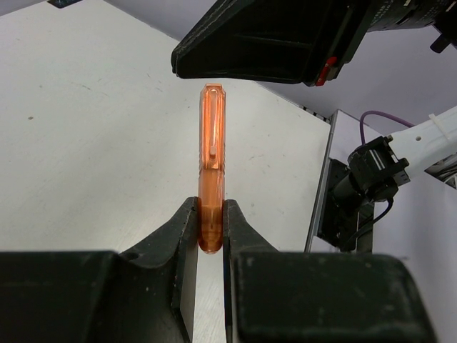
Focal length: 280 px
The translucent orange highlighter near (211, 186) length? Around 8.6 cm, longest side.
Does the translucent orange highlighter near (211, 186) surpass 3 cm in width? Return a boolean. False
